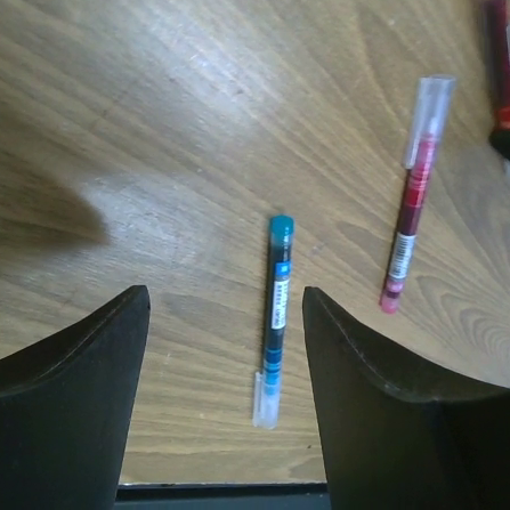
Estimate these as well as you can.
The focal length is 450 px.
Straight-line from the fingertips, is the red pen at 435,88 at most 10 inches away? yes
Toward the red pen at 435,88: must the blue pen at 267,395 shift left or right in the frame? right
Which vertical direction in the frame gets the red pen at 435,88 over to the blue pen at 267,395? down
